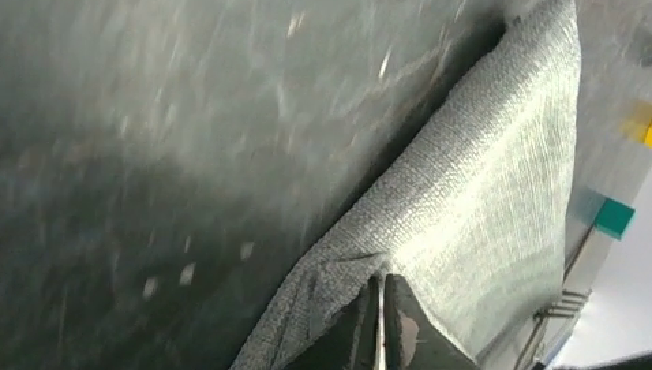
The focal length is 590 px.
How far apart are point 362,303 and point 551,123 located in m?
0.096

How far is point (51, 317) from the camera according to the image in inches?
3.31

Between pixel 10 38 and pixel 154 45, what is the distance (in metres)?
0.017

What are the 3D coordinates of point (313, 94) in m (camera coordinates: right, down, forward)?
(-0.002, -0.016, 0.107)

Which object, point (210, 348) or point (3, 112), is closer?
point (3, 112)

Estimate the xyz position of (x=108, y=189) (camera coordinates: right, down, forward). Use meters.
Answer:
(-0.029, 0.001, 0.082)

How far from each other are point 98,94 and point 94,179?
0.038 ft

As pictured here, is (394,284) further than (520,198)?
No

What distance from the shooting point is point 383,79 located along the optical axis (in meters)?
0.124

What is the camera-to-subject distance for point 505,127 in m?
0.149

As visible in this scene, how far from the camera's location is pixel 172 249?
0.097 m

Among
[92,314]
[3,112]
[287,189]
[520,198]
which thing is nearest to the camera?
[3,112]

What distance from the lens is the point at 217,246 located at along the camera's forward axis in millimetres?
105

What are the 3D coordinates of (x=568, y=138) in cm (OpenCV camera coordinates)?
(8.1, -1.6, 19.0)

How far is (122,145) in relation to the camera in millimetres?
81

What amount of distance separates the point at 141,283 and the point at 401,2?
7.0 cm

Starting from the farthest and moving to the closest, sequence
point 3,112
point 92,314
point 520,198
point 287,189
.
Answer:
point 520,198
point 287,189
point 92,314
point 3,112

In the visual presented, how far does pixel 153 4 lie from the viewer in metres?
0.075

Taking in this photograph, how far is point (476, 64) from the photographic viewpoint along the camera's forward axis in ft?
0.496

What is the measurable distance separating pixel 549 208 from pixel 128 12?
0.183 meters

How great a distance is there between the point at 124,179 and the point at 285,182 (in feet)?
0.115

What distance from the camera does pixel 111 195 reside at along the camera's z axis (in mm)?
83

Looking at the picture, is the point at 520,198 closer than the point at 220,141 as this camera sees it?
No
